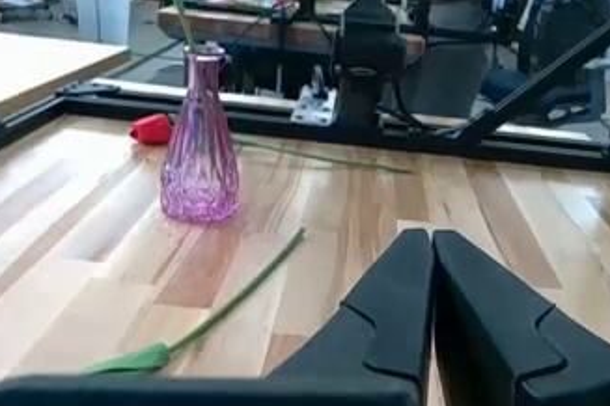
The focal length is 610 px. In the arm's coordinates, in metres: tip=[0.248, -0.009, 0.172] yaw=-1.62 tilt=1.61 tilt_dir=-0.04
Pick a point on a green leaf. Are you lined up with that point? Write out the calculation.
Green leaf: pixel (146, 362)
Where the gripper would land, going straight down: below the picture
Error right in the picture ≈ -0.130 m
Error up in the picture ≈ 0.199 m
Picture right, in the arm's axes = (cos(yaw), sin(yaw)) = (cos(-1.62), sin(-1.62)) = (-0.049, -0.999)
Picture up, in the arm's axes = (-sin(yaw), cos(yaw)) = (0.999, -0.049)
Move = error right × picture right + error up × picture up = -0.130 × (-0.049, -0.999) + 0.199 × (0.999, -0.049) = (0.205, 0.120) m
Target = tip + move = (0.248, -0.009) + (0.205, 0.120) = (0.453, 0.111) m
Distance to move = √(0.205² + 0.120²) = 0.238 m
Lined up (within 0.02 m)? 0.238 ≥ 0.02, so no
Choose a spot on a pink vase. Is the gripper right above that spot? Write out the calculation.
Pink vase: pixel (200, 172)
Where the gripper would land, going straight down: below the picture
Error right in the picture ≈ -0.156 m
Error up in the picture ≈ 0.395 m
Picture right, in the arm's axes = (cos(yaw), sin(yaw)) = (cos(-1.62), sin(-1.62)) = (-0.049, -0.999)
Picture up, in the arm's axes = (-sin(yaw), cos(yaw)) = (0.999, -0.049)
Move = error right × picture right + error up × picture up = -0.156 × (-0.049, -0.999) + 0.395 × (0.999, -0.049) = (0.402, 0.136) m
Target = tip + move = (0.248, -0.009) + (0.402, 0.136) = (0.650, 0.127) m
Distance to move = √(0.402² + 0.136²) = 0.424 m
Lined up (within 0.02 m)? 0.424 ≥ 0.02, so no
